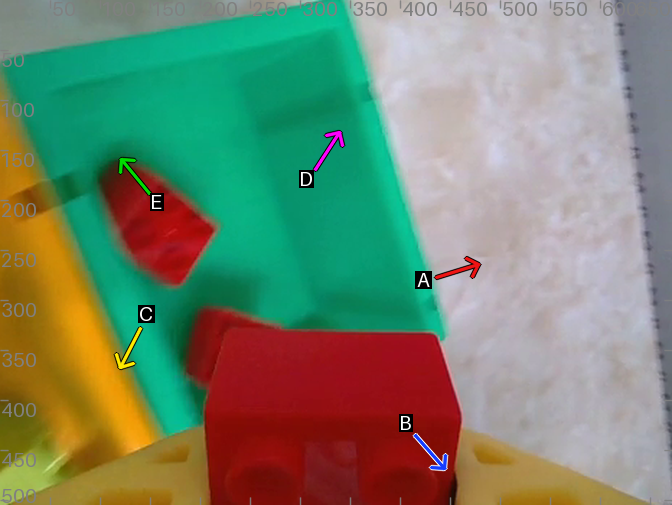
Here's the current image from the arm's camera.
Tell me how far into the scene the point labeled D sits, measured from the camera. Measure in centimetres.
22
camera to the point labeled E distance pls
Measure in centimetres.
23
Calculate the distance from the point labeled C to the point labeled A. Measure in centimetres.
26
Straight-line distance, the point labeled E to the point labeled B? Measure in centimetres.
20
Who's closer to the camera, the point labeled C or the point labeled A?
point labeled C
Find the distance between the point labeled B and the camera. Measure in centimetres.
7
